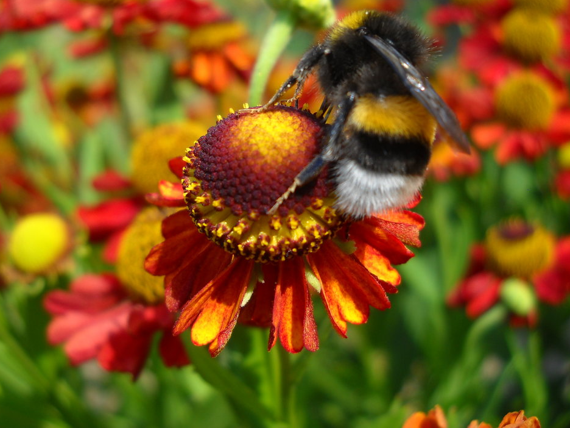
If I'm looking through this camera, how far away is the daisy-like flower at [268, 246]?
Options: 54mm | 78mm | 114mm
78mm

The bumblebee at [373, 112] is how far from the camera?
Options: 81mm | 152mm
81mm

